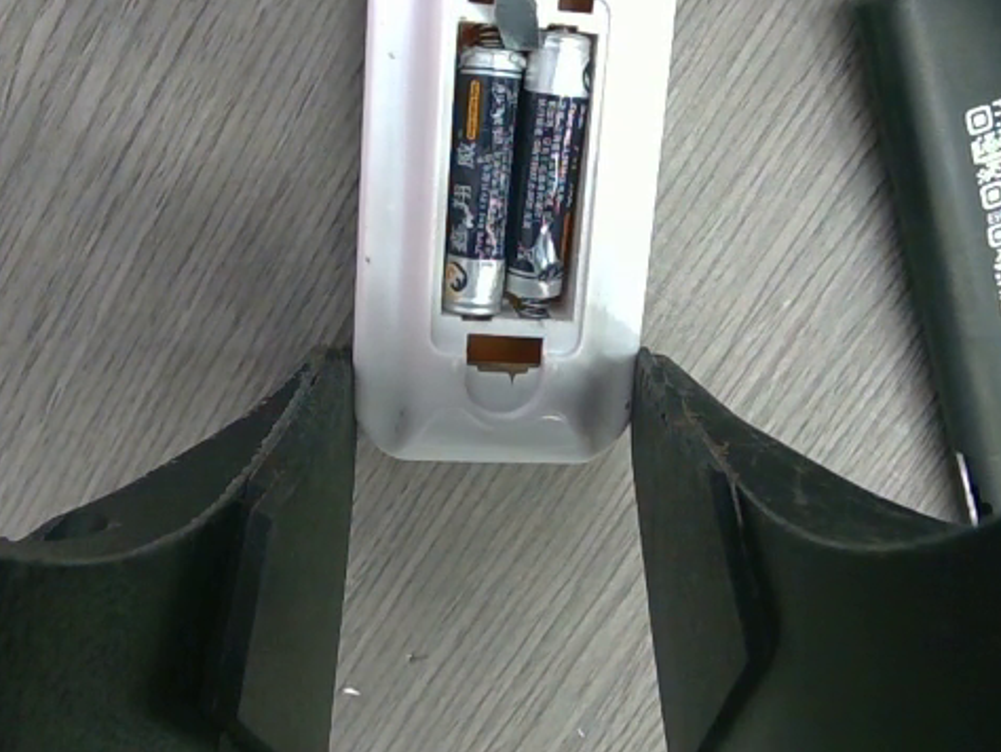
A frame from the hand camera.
The estimated depth of the dark battery near (552, 115) from the camera is 12.9 cm.
Taking its longest dimension, the dark battery near (552, 115) measures about 4.6 cm.
The real width of the dark battery near (552, 115) is roughly 1.0 cm.
